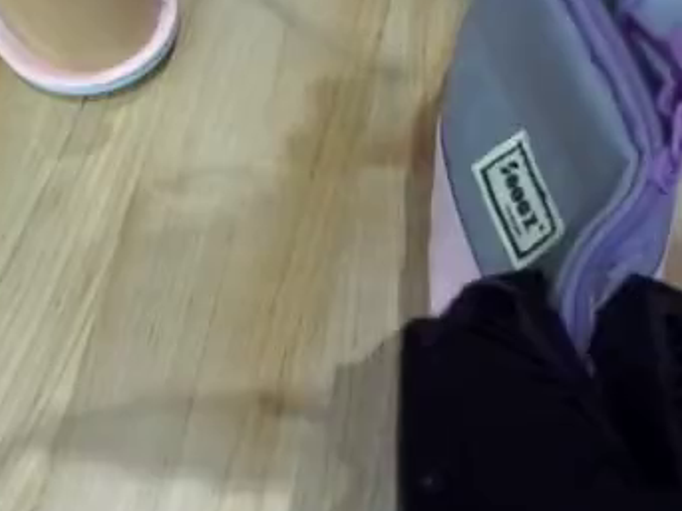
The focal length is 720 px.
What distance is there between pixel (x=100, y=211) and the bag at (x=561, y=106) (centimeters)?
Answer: 20.1 cm
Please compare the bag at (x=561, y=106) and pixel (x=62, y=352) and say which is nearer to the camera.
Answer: the bag at (x=561, y=106)
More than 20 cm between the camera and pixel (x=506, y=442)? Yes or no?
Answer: no
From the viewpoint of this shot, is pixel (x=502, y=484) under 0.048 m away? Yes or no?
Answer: no
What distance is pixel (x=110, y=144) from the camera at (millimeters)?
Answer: 320 mm
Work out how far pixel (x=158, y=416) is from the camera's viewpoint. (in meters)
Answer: 0.285 m
